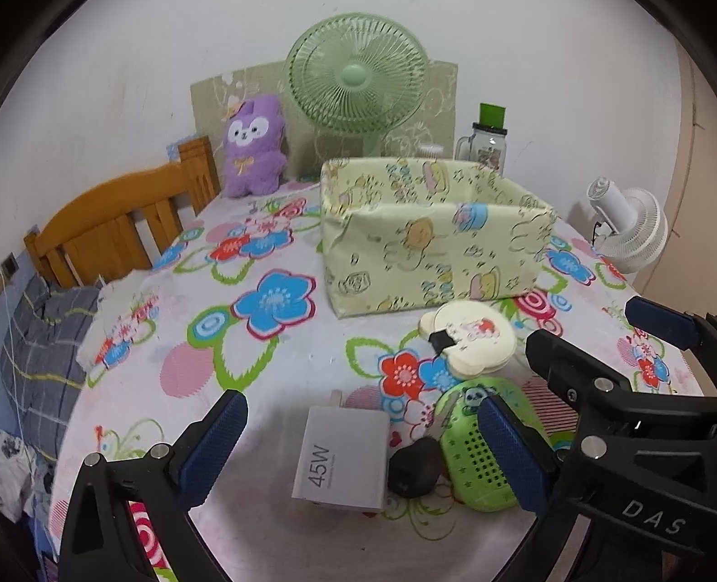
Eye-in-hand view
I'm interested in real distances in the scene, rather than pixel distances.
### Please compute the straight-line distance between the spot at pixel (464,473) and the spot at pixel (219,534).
15.0 centimeters.

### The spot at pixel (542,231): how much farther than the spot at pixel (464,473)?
7.3 centimeters.

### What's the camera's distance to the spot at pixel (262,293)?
26.9 centimeters.

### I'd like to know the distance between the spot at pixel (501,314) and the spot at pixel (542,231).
8.3 centimeters.

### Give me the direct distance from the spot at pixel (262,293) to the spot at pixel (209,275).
9.1 centimeters.

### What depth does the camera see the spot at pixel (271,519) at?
11.2 centimeters.

